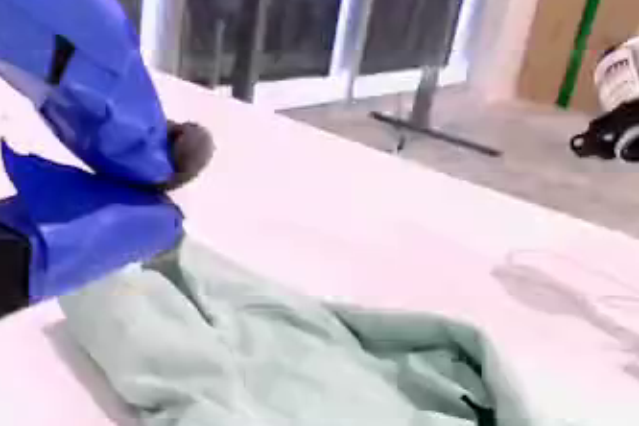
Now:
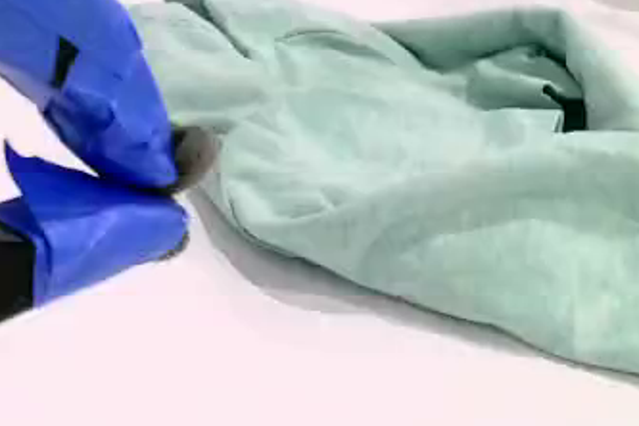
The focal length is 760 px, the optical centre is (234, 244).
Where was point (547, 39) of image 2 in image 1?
[468, 347]
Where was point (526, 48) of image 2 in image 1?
[450, 352]
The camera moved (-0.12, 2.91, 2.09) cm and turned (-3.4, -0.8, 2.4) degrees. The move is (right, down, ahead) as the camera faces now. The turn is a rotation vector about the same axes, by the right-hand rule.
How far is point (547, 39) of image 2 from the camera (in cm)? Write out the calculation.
Match in image 1: (468, 347)
Lens distortion: small
With the camera's turn undone = (468, 347) rotated by (3.4, 0.8, -2.4) degrees = (481, 292)
Disparity in y = 292 - 39 = 253 px
Pixels from centre = 292 - 244 = 48 px
Depth = (focal length * move down - pixels from centre * move ahead) / disparity = (760 * 2.91 - 48 * 2.09) / 253 = (2211.6 - 100.32) / 253 = 2111.28 / 253 = 8.3 cm
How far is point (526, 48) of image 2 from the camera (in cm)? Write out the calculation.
Match in image 1: (450, 352)
Lens distortion: small
With the camera's turn undone = (450, 352) rotated by (3.4, 0.8, -2.4) degrees = (464, 297)
Disparity in y = 297 - 48 = 249 px
Pixels from centre = 297 - 244 = 53 px
Depth = (focal length * move down - pixels from centre * move ahead) / disparity = (760 * 2.91 - 53 * 2.09) / 249 = (2211.6 - 110.77) / 249 = 2100.83 / 249 = 8.4 cm
